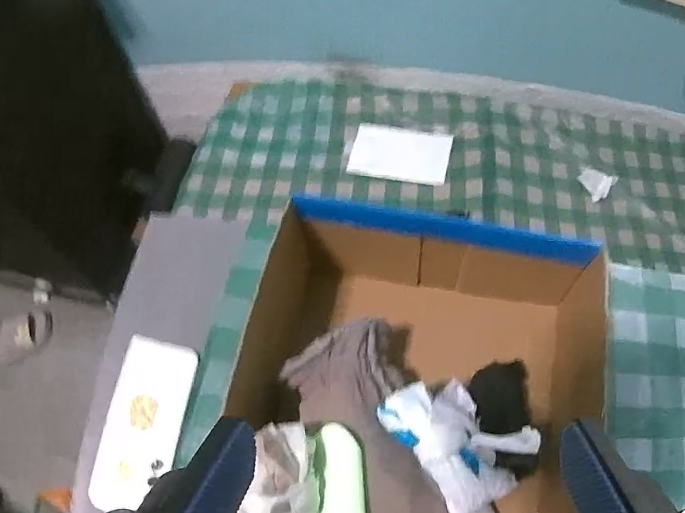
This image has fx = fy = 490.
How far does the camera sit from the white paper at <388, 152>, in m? Maybe 0.917 metres.
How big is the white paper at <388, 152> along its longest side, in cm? Maybe 18.9 centimetres.
